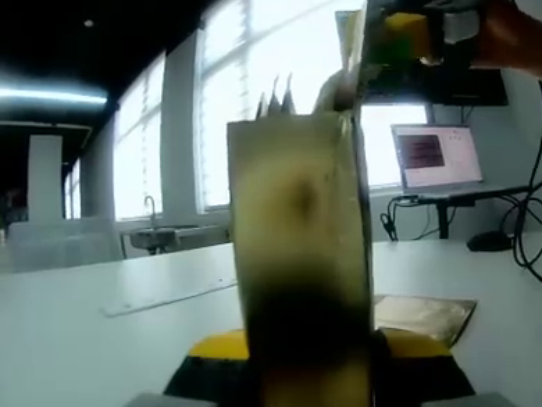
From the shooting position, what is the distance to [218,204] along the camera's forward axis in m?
2.214

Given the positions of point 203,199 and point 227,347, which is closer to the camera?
point 227,347

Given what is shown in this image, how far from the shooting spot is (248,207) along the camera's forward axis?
0.258 feet

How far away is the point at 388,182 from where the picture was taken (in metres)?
1.277

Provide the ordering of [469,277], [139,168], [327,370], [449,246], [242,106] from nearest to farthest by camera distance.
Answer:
1. [327,370]
2. [469,277]
3. [449,246]
4. [242,106]
5. [139,168]

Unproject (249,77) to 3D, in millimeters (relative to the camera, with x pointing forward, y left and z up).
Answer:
(1966, 178, 893)

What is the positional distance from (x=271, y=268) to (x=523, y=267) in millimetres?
466

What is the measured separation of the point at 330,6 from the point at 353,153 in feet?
6.127

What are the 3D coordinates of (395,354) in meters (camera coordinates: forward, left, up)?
(0.078, -0.037, -0.049)

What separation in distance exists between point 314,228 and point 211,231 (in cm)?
180.9

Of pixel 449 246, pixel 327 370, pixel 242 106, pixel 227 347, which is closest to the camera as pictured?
pixel 327 370

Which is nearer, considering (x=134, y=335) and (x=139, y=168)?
(x=134, y=335)

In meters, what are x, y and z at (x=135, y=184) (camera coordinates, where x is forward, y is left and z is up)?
(3.473, 1.741, 0.235)

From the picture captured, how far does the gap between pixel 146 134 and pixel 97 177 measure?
7.499ft

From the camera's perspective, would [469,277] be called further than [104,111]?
No

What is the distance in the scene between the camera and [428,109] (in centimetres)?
98.2

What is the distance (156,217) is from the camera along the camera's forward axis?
2998 mm

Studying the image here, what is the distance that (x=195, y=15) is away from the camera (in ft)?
8.191

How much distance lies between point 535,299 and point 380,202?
111.0 centimetres

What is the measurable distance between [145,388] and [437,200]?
72.6 cm

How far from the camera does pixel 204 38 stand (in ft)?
7.902

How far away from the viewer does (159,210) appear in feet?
9.700

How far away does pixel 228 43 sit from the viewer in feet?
7.061
